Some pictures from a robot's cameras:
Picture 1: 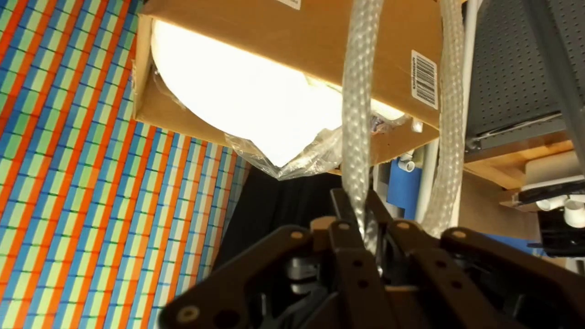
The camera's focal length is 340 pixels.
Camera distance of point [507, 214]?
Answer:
Approx. 62.9 in
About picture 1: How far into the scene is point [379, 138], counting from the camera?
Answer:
Approx. 23.3 in
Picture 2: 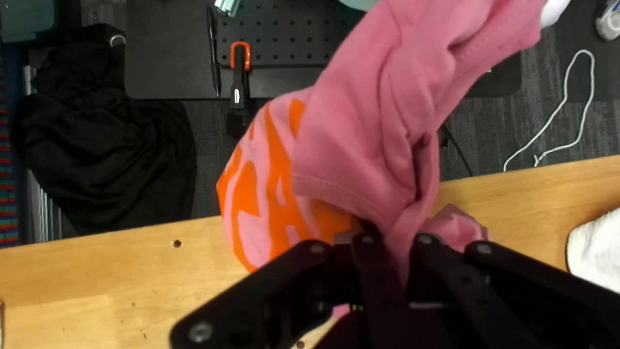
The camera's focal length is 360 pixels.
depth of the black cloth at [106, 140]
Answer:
Approx. 47.3 in
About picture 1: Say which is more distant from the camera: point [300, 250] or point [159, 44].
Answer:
Point [159, 44]
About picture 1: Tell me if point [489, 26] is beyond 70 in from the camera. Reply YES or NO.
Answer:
NO
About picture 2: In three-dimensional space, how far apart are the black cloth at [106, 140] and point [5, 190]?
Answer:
Approx. 12.5 in
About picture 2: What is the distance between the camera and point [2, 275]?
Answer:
Approx. 15.7 in
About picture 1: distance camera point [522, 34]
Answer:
Approx. 41.5 in
